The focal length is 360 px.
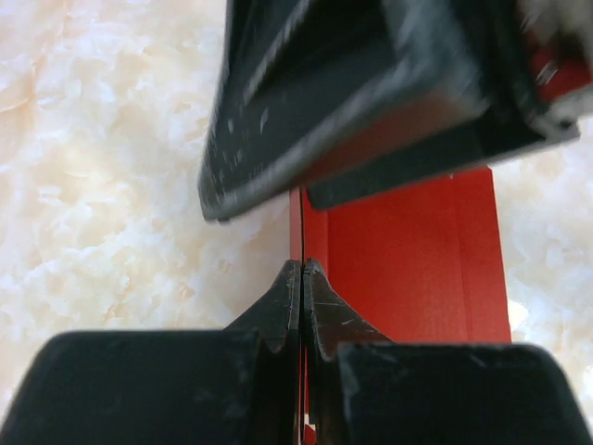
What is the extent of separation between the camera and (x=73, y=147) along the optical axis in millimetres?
247

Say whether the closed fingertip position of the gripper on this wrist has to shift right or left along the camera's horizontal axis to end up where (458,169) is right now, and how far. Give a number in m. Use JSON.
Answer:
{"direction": "right", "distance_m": 0.046}

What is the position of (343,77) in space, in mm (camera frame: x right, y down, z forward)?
(7, -26, 64)

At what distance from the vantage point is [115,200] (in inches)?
9.47

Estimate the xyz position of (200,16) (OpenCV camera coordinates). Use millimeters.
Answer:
(-75, -154, 267)

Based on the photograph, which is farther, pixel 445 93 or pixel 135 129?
pixel 135 129

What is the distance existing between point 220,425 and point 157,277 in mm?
220

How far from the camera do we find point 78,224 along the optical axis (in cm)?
23.7

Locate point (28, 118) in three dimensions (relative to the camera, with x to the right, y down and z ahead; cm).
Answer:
(-19.1, -7.3, 25.1)

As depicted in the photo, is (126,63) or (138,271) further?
(126,63)

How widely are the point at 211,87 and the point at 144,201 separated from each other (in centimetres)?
9.3

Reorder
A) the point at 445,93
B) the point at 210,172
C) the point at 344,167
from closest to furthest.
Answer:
1. the point at 445,93
2. the point at 344,167
3. the point at 210,172

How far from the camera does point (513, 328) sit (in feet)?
0.746

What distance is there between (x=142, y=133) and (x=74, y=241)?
85 millimetres

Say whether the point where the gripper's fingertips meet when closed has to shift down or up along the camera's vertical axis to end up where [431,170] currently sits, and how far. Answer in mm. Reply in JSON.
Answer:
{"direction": "up", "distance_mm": 35}

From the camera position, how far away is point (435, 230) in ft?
0.761

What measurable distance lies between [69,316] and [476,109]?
25.6 centimetres

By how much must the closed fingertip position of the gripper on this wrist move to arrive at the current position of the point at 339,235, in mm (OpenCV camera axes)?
(23, -11, 82)

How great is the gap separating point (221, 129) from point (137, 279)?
0.174 meters

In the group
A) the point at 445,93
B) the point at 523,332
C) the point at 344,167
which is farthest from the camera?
the point at 523,332

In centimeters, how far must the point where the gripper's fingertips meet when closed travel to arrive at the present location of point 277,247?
8.9

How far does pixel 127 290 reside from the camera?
9.05 inches

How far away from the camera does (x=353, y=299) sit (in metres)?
0.225

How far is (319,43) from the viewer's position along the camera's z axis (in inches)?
2.61

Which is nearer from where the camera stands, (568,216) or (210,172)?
(210,172)

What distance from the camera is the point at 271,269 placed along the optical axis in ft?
0.765

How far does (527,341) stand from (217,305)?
197 millimetres
